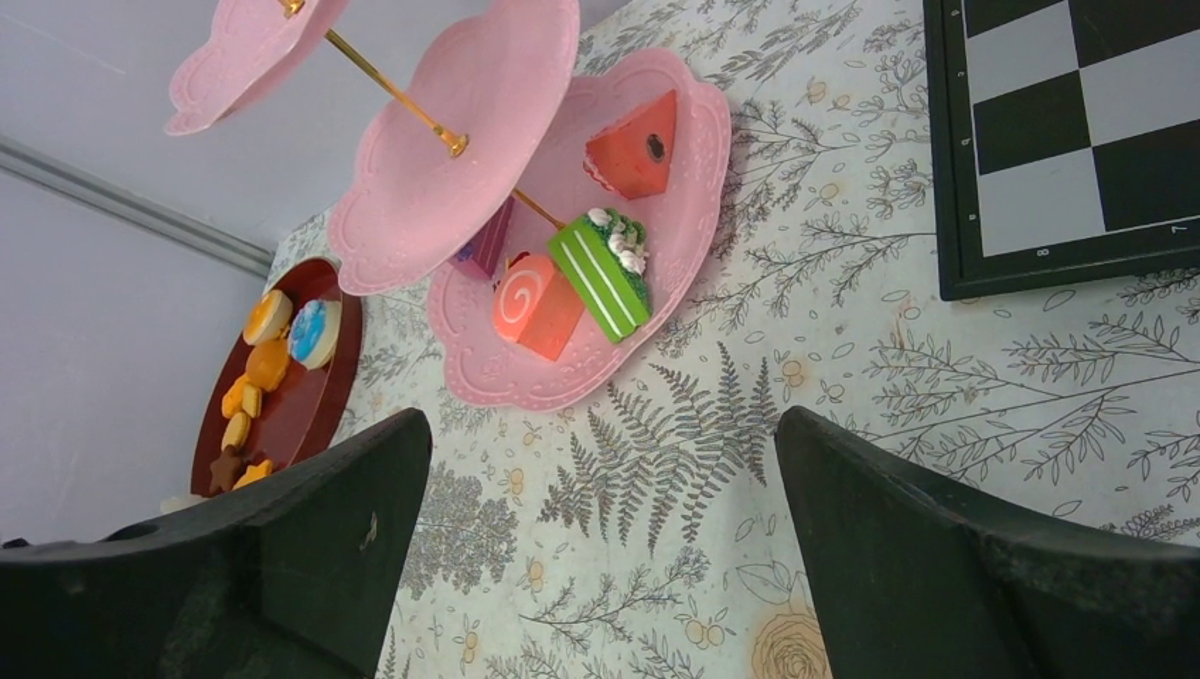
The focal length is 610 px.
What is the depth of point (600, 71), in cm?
47.9
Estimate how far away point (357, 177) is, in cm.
39.6
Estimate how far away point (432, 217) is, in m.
0.34
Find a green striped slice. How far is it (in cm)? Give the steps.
Pixel: (580, 255)
Edges: (564, 230), (633, 330)
Apparent span = √((633 − 564)² + (330 − 230)²) = 121 px
Actual span ≈ 6.9 cm
Distance = focal length × actual span / apparent span = 610 × 6.9 / 121 = 34.8 cm
